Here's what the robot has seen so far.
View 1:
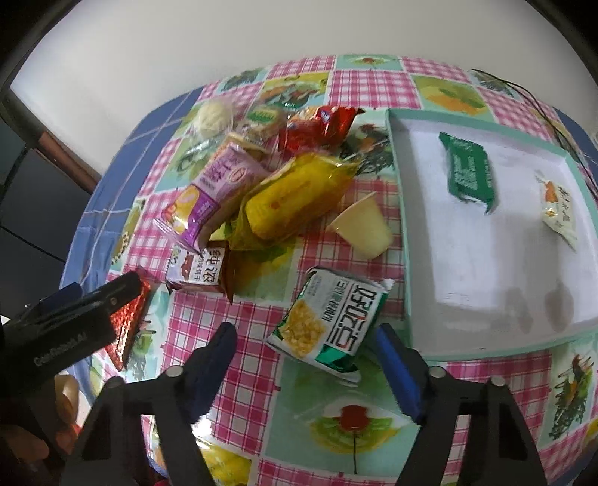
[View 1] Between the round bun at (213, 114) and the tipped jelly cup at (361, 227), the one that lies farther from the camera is the round bun.
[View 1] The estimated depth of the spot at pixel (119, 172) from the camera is 35.9 centimetres.
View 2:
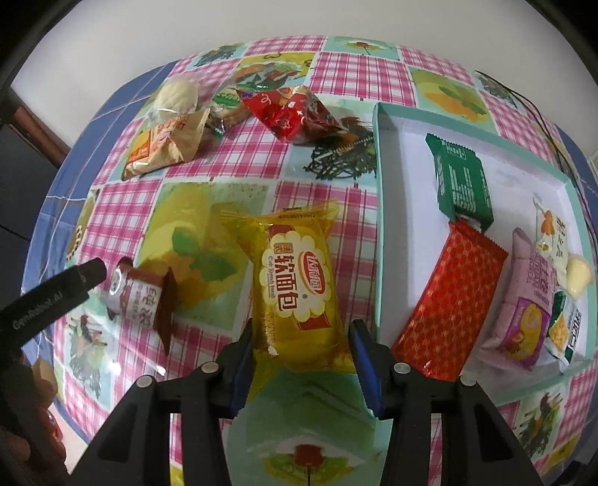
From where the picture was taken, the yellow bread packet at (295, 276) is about 10.1 centimetres away.
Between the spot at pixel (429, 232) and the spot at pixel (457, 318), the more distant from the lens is the spot at pixel (429, 232).
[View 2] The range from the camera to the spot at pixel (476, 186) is 12.7 centimetres.
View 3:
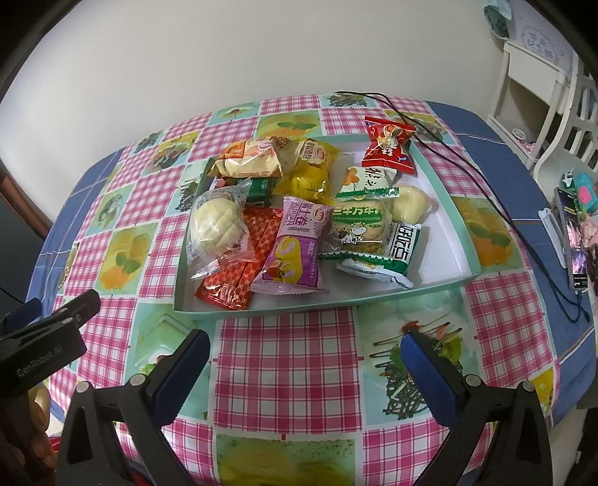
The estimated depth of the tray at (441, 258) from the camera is 20.8 centimetres.
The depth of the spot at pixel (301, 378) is 17.0 centimetres.
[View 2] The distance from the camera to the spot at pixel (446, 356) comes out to 11.8 centimetres.
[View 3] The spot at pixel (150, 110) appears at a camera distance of 40.8 centimetres.
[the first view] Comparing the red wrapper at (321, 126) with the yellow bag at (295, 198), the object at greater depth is the red wrapper.
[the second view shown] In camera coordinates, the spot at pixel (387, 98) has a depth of 19.0 centimetres.
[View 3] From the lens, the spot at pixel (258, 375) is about 17.4 centimetres away.
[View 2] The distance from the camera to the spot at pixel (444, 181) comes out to 13.7 centimetres.
